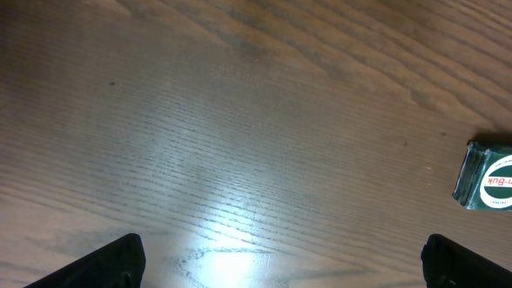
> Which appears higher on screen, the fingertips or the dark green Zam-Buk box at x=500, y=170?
the dark green Zam-Buk box at x=500, y=170
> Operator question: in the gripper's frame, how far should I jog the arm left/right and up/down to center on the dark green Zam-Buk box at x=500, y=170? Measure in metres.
right: 0.202 m / down: 0.058 m
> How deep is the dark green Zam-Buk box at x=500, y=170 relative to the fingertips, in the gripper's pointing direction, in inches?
6.0 in
